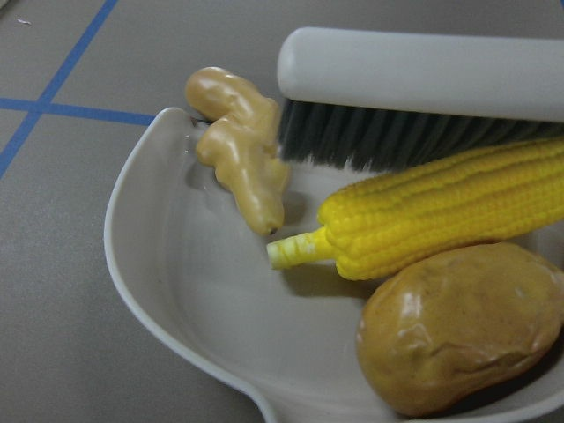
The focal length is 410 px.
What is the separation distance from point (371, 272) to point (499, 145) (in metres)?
0.08

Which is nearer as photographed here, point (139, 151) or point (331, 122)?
point (331, 122)

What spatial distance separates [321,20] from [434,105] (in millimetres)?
230

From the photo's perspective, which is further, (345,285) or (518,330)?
(345,285)

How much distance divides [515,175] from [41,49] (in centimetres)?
34.1

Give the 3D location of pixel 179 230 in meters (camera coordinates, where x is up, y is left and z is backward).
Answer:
(-0.009, 0.058, -0.232)

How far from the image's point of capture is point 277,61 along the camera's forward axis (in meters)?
0.31

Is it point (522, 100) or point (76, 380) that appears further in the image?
point (76, 380)

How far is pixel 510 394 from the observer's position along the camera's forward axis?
158 mm

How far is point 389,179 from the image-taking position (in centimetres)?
18.3

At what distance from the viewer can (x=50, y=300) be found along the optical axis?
211mm

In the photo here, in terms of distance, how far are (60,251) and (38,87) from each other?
0.14 m

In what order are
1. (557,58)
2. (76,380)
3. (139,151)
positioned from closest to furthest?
(557,58) < (76,380) < (139,151)

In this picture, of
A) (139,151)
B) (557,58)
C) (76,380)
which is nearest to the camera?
(557,58)

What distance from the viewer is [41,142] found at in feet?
0.88

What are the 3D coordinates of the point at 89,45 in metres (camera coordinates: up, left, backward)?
(0.133, 0.152, -0.323)

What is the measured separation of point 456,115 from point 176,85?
208 millimetres

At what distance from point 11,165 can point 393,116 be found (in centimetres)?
23.6

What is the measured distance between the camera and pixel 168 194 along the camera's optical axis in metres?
0.24

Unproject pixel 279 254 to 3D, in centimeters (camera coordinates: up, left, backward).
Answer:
(-2.0, 0.1, -19.9)

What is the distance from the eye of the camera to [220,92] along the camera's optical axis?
0.829ft

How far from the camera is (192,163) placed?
257 mm

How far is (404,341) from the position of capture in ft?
0.50
